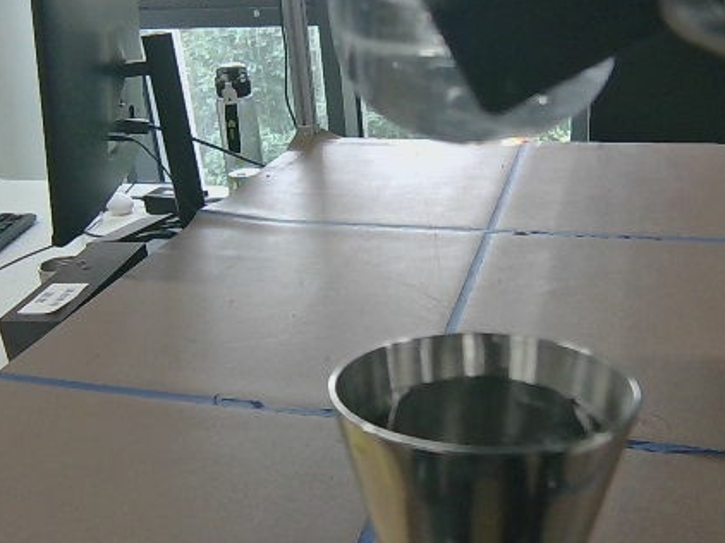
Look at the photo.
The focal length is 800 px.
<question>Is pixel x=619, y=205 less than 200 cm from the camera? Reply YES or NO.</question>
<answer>YES</answer>
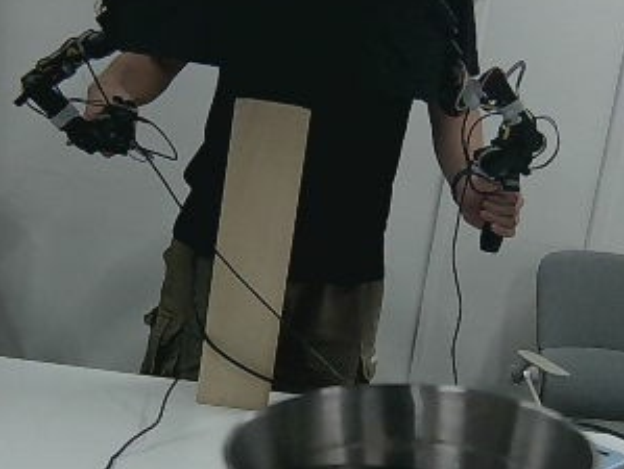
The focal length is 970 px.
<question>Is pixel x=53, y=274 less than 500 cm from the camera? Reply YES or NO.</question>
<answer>YES</answer>
